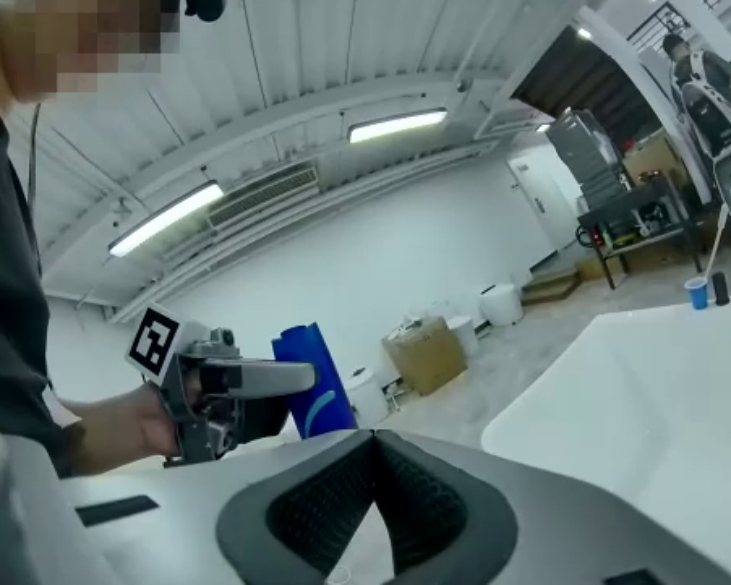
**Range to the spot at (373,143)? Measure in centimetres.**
303 centimetres

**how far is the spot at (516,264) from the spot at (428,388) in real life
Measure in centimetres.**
274 centimetres

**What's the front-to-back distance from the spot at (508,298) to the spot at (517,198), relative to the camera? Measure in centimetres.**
108 centimetres

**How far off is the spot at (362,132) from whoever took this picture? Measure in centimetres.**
214 centimetres

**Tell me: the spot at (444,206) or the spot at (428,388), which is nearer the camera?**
The spot at (428,388)

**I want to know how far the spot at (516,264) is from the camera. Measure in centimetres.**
375 centimetres

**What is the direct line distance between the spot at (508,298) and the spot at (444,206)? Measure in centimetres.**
177 centimetres

